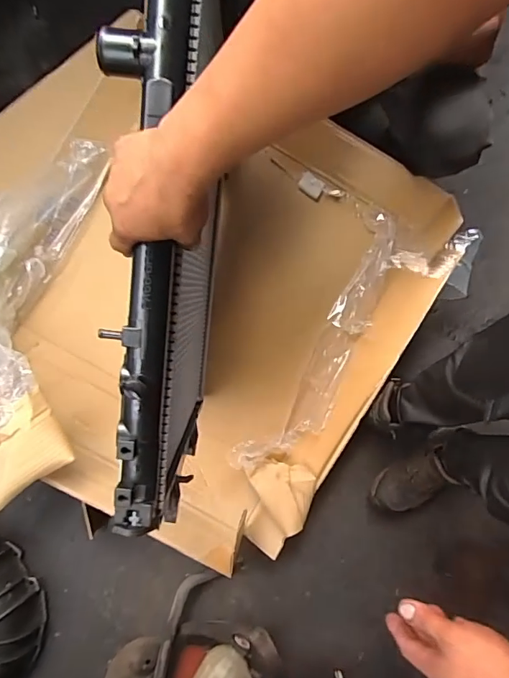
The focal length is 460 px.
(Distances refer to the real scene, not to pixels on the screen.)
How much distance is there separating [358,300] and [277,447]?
39.4 cm

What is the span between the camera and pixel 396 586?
1099 mm

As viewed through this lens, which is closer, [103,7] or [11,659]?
[11,659]

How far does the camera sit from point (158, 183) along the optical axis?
14.08 inches

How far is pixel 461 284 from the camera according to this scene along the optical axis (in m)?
1.07

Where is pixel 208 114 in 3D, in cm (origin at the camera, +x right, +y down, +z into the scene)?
(-3.0, -14.3, 30.7)

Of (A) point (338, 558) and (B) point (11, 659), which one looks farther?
(A) point (338, 558)

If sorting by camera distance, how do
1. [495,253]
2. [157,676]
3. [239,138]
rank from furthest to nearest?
[495,253] > [157,676] > [239,138]

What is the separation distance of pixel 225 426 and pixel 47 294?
0.51m

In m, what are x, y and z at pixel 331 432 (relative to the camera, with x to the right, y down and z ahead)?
(0.177, 0.218, 1.058)

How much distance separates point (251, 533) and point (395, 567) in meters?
0.38

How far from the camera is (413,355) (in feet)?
4.02

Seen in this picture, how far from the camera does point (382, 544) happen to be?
3.765 feet

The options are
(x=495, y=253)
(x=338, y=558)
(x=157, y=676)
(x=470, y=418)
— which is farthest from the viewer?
(x=495, y=253)

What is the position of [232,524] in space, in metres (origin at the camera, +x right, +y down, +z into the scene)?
(-0.051, 0.432, 1.042)

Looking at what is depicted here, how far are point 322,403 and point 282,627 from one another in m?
0.53

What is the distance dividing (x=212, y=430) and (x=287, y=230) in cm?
50.9

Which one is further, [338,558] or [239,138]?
[338,558]

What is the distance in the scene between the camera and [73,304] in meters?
1.08

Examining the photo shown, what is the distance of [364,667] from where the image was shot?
1.05 metres

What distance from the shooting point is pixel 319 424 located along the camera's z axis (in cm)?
107.0

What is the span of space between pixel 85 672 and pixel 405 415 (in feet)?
3.09

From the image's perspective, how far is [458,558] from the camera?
111.8 cm
